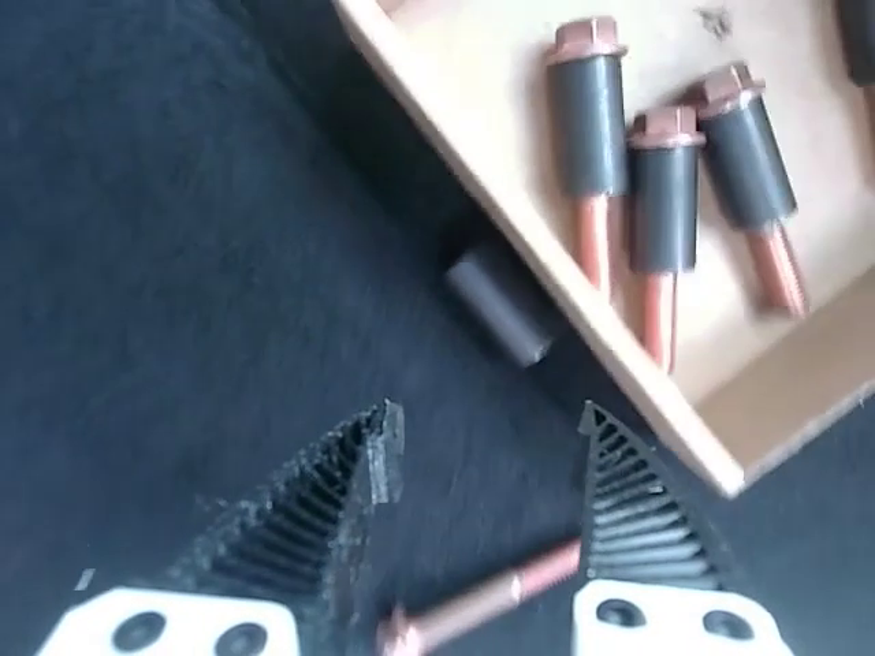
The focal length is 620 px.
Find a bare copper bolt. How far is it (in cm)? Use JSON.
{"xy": [479, 607], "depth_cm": 19.9}
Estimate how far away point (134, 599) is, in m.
0.08
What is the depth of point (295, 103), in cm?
17.4
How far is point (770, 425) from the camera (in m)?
0.18
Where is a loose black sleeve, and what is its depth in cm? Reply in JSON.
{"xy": [499, 308], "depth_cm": 17.8}
